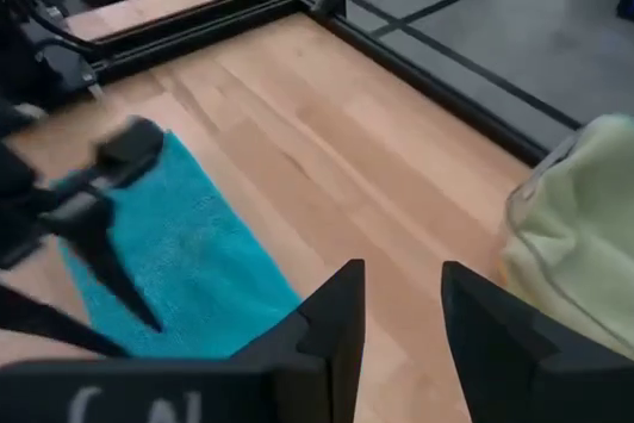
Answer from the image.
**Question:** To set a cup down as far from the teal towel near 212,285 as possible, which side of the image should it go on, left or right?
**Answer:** right

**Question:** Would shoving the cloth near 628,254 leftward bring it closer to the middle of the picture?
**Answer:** yes

